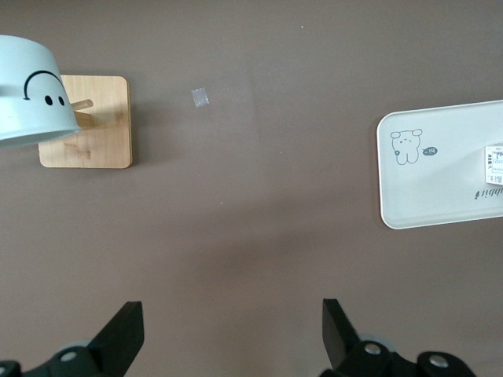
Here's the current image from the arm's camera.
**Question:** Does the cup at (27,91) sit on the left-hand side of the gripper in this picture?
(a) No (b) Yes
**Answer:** b

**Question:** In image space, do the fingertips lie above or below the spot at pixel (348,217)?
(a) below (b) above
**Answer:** a

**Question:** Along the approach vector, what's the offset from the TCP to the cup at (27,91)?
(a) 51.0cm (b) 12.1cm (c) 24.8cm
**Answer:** b

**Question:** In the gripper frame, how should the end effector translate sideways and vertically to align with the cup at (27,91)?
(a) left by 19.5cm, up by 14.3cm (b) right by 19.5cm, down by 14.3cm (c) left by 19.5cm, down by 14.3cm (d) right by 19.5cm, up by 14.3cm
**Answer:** a

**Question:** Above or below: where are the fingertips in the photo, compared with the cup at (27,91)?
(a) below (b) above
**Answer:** a

